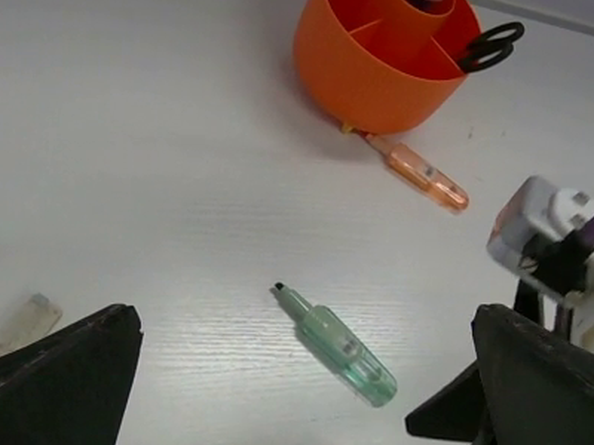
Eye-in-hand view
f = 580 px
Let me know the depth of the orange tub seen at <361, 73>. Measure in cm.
The z-distance from the camera to the orange tub seen at <361, 73> is 44.3 cm.
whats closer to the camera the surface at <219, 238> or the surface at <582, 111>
From the camera's viewpoint, the closer of the surface at <219, 238> and the surface at <582, 111> is the surface at <219, 238>.
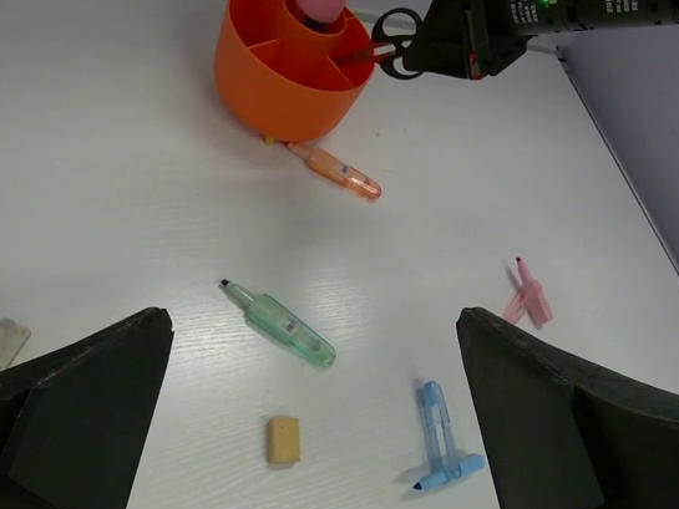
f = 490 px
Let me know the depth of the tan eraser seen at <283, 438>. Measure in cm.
The z-distance from the camera to the tan eraser seen at <283, 438> is 36.9 cm.
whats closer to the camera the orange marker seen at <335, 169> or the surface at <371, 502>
From the camera's viewpoint, the closer of the orange marker seen at <335, 169> and the surface at <371, 502> is the surface at <371, 502>.
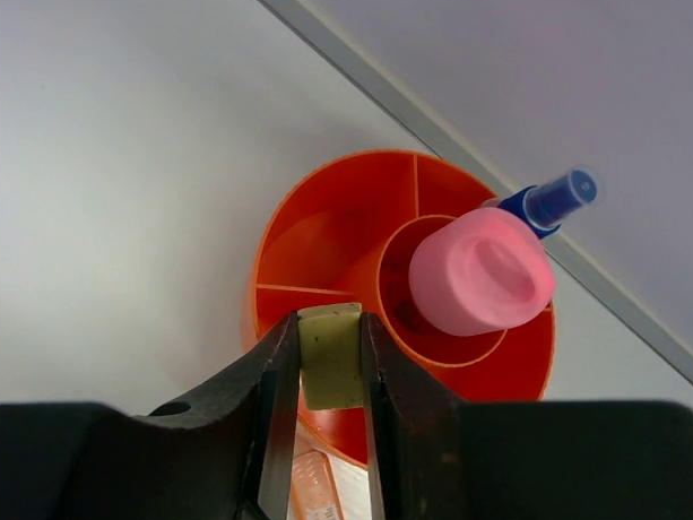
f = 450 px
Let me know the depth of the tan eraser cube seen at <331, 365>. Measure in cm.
The z-distance from the camera to the tan eraser cube seen at <331, 365> is 14.1 cm.
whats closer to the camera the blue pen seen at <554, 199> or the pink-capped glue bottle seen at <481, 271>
From the camera's viewpoint, the closer of the blue pen seen at <554, 199> and the pink-capped glue bottle seen at <481, 271> is the pink-capped glue bottle.
